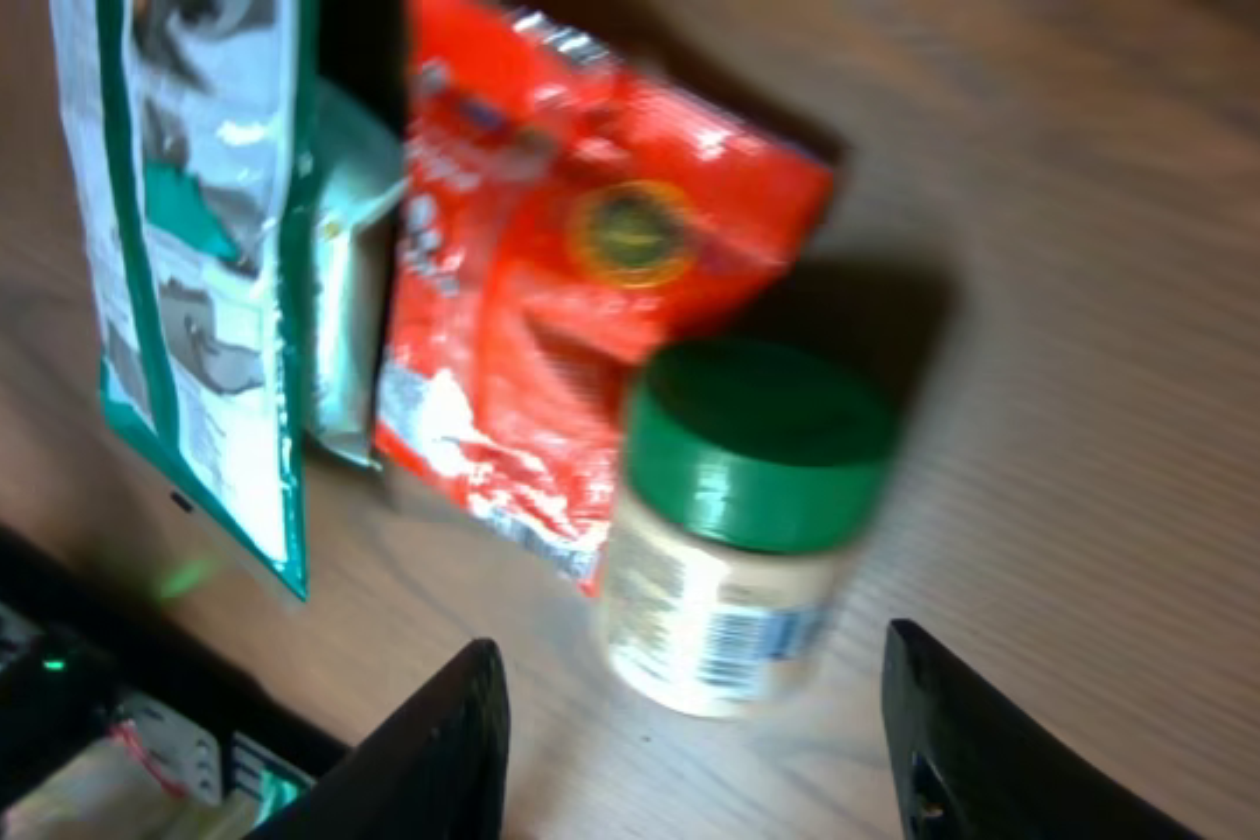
Prompt: Width across the green lid @ (x=759, y=428), please. I need it in cm.
Response: 6.1 centimetres

Prompt: If I'm looking through this camera, how far away is the green lid @ (x=759, y=428) (cm)?
Response: 17.5 centimetres

